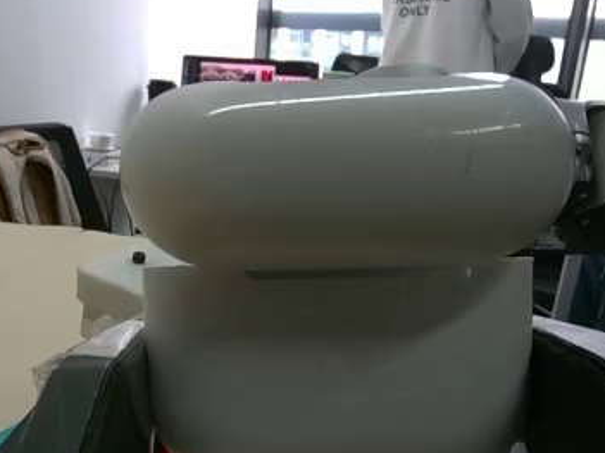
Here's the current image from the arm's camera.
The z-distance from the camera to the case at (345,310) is 0.08 m.
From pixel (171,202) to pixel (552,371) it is 0.05 m.
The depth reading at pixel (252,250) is 0.08 m.
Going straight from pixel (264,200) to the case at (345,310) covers 0.02 m.
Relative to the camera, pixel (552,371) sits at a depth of 0.09 m.
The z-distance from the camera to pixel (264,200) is 0.07 m.
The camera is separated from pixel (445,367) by 0.08 m.
